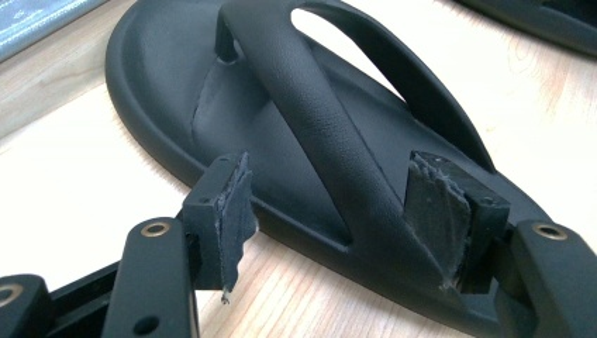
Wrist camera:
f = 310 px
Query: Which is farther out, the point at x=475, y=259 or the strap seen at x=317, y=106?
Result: The strap seen at x=317, y=106.
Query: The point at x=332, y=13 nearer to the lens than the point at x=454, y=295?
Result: Nope.
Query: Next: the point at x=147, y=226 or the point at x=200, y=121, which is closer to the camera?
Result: The point at x=147, y=226.
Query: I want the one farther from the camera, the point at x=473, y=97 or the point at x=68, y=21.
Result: The point at x=473, y=97.
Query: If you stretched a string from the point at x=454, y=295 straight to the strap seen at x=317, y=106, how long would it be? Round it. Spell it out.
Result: Ten centimetres.
